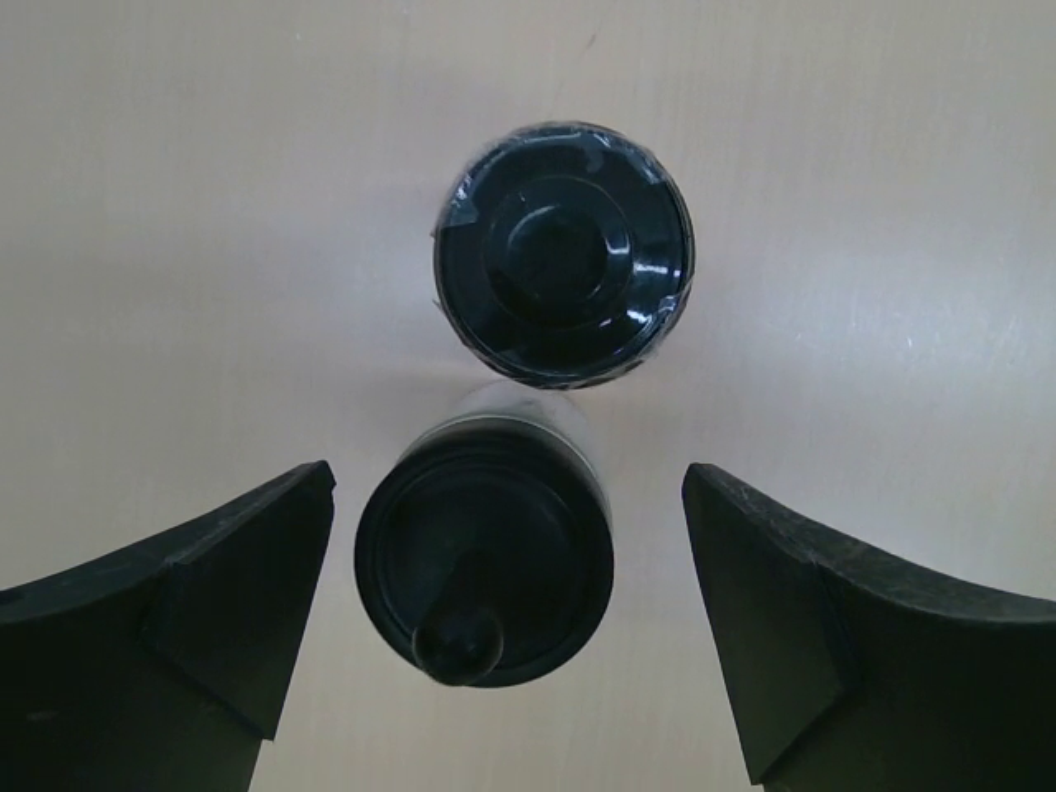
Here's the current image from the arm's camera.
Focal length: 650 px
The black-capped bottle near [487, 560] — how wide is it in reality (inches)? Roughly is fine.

Approx. 2 in

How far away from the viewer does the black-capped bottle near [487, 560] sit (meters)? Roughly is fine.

Approx. 0.14 m

